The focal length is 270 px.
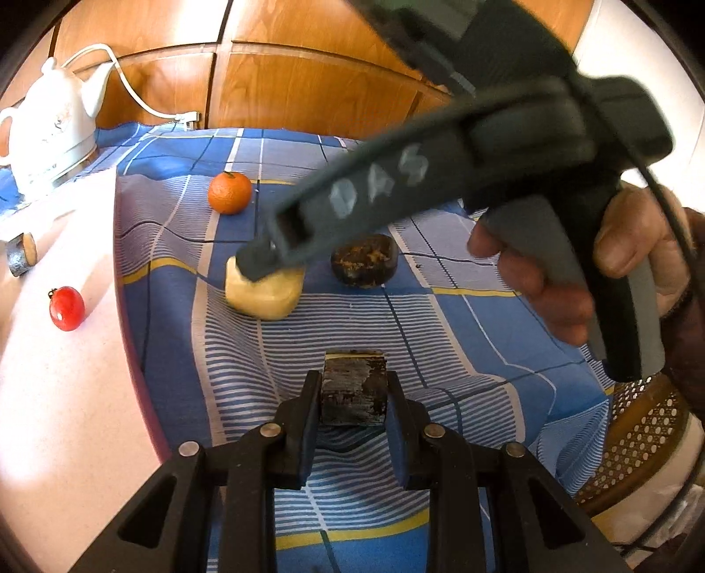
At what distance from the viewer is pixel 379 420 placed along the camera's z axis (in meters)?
0.10

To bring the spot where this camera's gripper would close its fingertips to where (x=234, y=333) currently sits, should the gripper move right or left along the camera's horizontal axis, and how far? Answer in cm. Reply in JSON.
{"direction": "left", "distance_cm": 6.0}

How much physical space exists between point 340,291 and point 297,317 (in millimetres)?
41

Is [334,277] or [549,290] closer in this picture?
[549,290]

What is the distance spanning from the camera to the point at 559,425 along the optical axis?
14.3 centimetres

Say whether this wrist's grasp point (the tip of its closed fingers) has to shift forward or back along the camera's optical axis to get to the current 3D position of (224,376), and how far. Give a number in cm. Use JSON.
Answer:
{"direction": "back", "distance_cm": 2.2}

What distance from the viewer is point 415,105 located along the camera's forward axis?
0.43m

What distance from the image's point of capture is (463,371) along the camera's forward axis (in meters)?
0.17

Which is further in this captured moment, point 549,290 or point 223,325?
point 223,325

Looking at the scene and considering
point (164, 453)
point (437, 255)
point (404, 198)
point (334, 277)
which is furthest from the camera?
point (437, 255)

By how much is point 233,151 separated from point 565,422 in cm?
46.4

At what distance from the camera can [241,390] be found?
0.11 metres

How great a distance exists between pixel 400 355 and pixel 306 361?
6.1 centimetres

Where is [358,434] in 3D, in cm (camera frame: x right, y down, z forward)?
(0.4, 5.8, 11.5)

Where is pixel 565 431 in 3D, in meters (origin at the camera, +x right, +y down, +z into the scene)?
(0.167, 0.096, 0.142)

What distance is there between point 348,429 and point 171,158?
33.8 cm

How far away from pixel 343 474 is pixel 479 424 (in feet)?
0.26

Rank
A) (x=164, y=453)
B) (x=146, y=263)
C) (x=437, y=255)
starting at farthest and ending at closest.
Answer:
(x=437, y=255)
(x=146, y=263)
(x=164, y=453)

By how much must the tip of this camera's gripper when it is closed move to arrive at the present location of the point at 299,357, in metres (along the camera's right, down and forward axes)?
(-0.028, -0.007, 0.017)

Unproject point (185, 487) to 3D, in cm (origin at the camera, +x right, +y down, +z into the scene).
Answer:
(-4.2, 4.6, 4.7)

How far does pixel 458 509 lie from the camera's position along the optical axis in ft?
0.15

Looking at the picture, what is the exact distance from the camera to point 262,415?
10.7 centimetres

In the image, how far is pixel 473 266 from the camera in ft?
0.91

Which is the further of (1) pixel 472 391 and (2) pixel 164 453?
(1) pixel 472 391

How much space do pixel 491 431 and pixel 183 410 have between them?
0.16 metres

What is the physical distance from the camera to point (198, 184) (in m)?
0.22

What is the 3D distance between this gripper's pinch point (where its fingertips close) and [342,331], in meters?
0.04
